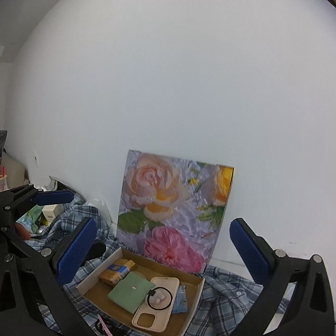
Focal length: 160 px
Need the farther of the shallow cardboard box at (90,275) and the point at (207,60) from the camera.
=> The point at (207,60)
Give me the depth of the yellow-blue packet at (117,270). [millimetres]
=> 305mm
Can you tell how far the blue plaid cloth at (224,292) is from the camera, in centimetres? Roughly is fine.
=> 25cm
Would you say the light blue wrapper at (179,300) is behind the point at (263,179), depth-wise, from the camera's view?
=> No
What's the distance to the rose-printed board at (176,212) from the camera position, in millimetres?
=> 382mm
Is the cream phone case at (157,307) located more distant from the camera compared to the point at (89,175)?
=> No
